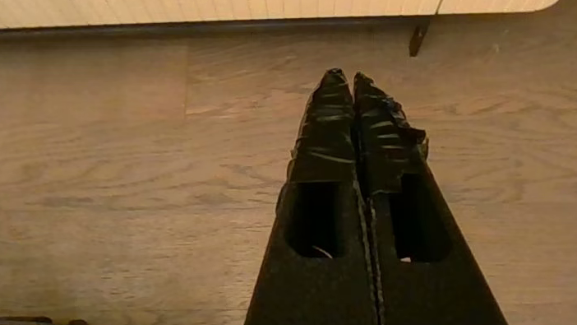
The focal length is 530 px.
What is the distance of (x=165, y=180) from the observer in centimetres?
73.8

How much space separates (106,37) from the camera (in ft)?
2.65

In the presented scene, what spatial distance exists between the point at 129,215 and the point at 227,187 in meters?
0.14

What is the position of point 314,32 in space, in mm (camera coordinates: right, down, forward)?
(38, -197, 791)

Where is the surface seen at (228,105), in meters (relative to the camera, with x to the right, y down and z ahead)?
(-0.086, -0.083, 0.764)

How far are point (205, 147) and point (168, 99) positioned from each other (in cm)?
9.5

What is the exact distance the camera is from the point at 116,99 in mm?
778

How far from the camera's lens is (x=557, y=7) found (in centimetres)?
77.6

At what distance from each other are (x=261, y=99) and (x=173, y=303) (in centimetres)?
29.7

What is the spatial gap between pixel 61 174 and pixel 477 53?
619 mm

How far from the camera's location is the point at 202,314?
2.239 ft

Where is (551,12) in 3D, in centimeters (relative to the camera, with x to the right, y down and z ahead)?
(39.6, -22.5, 77.4)

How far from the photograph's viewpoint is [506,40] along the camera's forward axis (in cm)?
76.6

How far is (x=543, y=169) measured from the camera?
0.70 meters

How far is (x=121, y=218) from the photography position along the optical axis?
0.73m

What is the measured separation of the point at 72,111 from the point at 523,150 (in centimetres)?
63.9

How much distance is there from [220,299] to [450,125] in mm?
385

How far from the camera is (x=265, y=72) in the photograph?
0.78 metres
